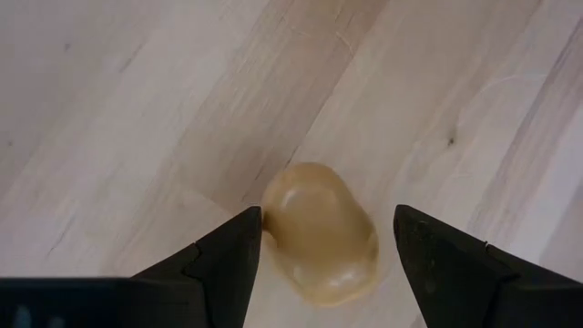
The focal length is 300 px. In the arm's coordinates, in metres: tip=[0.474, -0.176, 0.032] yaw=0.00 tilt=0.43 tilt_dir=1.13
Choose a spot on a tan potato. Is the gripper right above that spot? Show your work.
Tan potato: at (321, 236)
Going straight down, the gripper lands at: (317, 217)
Gap right in the image ≈ 0.001 m
Gap up in the image ≈ -0.007 m
Image right, in the arm's axes = (cos(yaw), sin(yaw)) = (cos(0.00), sin(0.00)) = (1.000, 0.000)
Image up, in the arm's axes = (-sin(yaw), cos(yaw)) = (0.000, 1.000)
Move = gap right × image right + gap up × image up = 0.001 × (1.000, 0.000) + (-0.007) × (0.000, 1.000) = (0.001, -0.007) m
Target = tip + move = (0.474, -0.176) + (0.001, -0.007) = (0.475, -0.183) m
Distance to move = √(0.001² + (-0.007)²) = 0.007 m
Lined up (within 0.02 m)? 0.007 < 0.02, so yes
